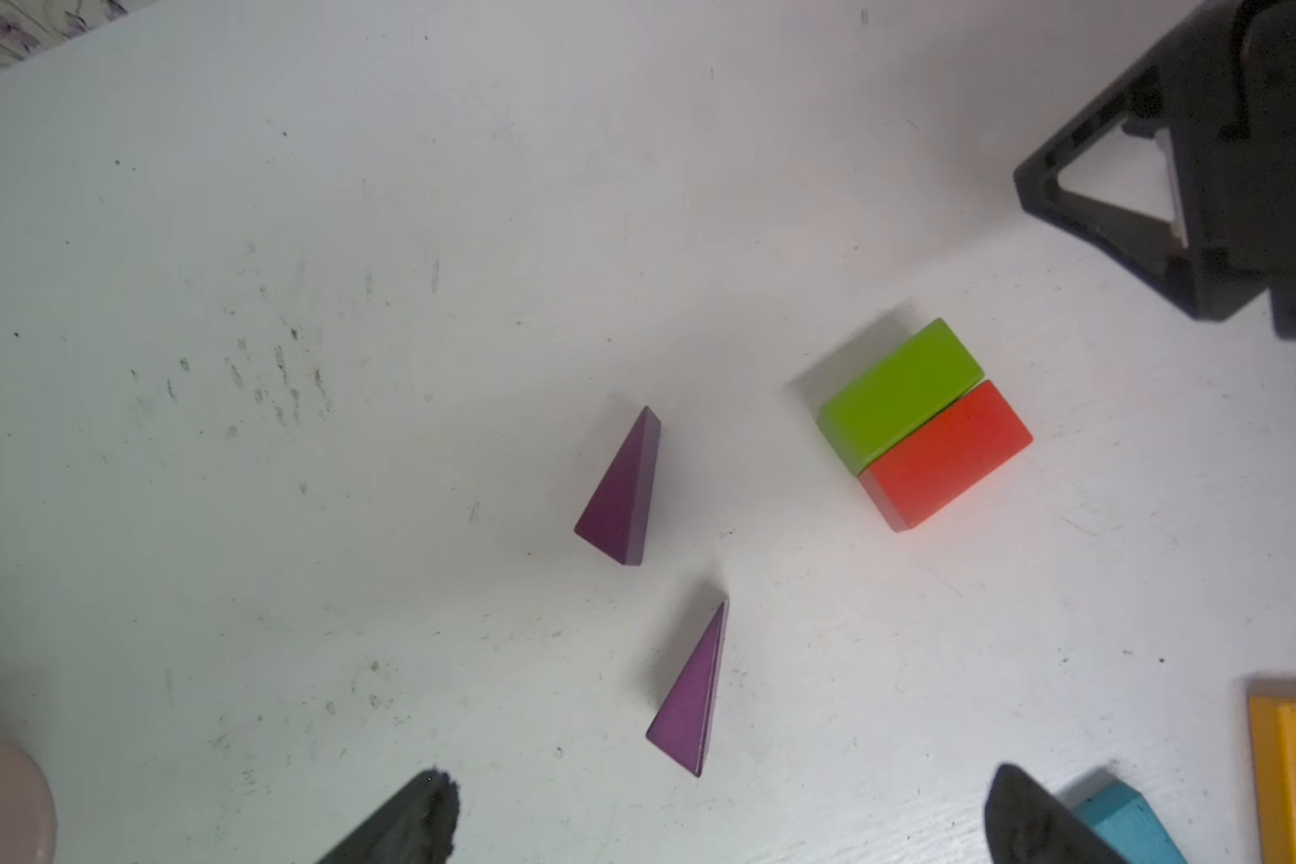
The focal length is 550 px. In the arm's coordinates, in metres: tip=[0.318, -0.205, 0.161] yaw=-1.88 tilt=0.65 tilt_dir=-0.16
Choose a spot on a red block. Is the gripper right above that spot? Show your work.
Red block: at (978, 432)
Going straight down, the gripper lands at: (758, 670)
Gap right in the picture ≈ 0.089 m
Gap up in the picture ≈ 0.089 m
Picture right, in the arm's axes = (cos(yaw), sin(yaw)) = (cos(-1.88), sin(-1.88)) = (-0.304, -0.953)
Picture up, in the arm's axes = (-sin(yaw), cos(yaw)) = (0.953, -0.304)
Move = gap right × picture right + gap up × picture up = 0.089 × (-0.304, -0.953) + 0.089 × (0.953, -0.304) = (0.058, -0.112) m
New position = tip + move = (0.318, -0.205) + (0.058, -0.112) = (0.376, -0.317) m
Distance to move = √(0.058² + (-0.112)²) = 0.126 m
Lined up (within 0.02 m)? 0.126 ≥ 0.02, so no
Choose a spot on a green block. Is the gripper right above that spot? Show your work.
Green block: at (928, 374)
Going straight down, the gripper lands at: (758, 670)
Gap right in the picture ≈ 0.071 m
Gap up in the picture ≈ 0.112 m
Picture right, in the arm's axes = (cos(yaw), sin(yaw)) = (cos(-1.88), sin(-1.88)) = (-0.304, -0.953)
Picture up, in the arm's axes = (-sin(yaw), cos(yaw)) = (0.953, -0.304)
Move = gap right × picture right + gap up × picture up = 0.071 × (-0.304, -0.953) + 0.112 × (0.953, -0.304) = (0.085, -0.102) m
New position = tip + move = (0.318, -0.205) + (0.085, -0.102) = (0.403, -0.307) m
Distance to move = √(0.085² + (-0.102)²) = 0.133 m
Lined up (within 0.02 m)? 0.133 ≥ 0.02, so no
